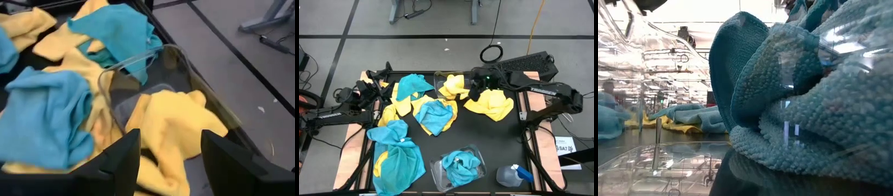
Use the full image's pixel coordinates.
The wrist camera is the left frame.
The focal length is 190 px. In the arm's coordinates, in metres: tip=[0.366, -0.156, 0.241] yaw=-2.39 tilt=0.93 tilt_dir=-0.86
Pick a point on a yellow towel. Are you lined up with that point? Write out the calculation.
Yellow towel: at (172, 122)
Spot straight below the gripper: (157, 183)
Gap right in the image ≈ 0.022 m
Gap up in the image ≈ 0.082 m
Image right, in the arm's axes = (cos(yaw), sin(yaw)) = (cos(-2.39), sin(-2.39)) = (-0.731, -0.683)
Image up, in the arm's axes = (-sin(yaw), cos(yaw)) = (0.683, -0.731)
Move = gap right × image right + gap up × image up = 0.022 × (-0.731, -0.683) + 0.082 × (0.683, -0.731) = (0.040, -0.075) m
New position = tip + move = (0.366, -0.156) + (0.040, -0.075) = (0.406, -0.231) m
Distance to move = √(0.040² + (-0.075)²) = 0.085 m
Lined up (within 0.02 m)? 0.085 ≥ 0.02, so no
